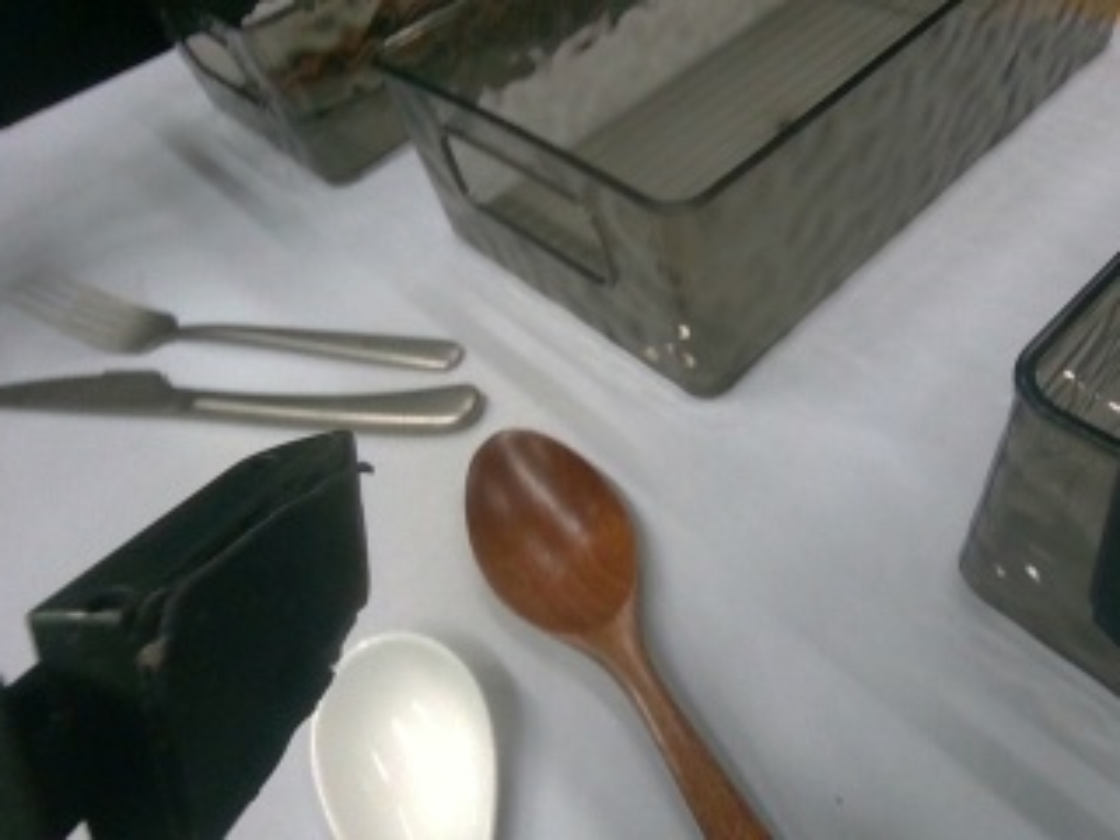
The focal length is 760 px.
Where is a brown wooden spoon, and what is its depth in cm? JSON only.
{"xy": [558, 526], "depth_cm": 20.0}
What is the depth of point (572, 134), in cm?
33.6
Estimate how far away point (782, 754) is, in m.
0.17
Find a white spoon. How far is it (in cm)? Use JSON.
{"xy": [407, 743], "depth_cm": 18.3}
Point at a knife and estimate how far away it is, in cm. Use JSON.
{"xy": [225, 404], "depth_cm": 26.9}
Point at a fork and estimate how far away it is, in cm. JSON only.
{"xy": [243, 327], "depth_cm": 29.6}
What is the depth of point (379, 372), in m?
0.27
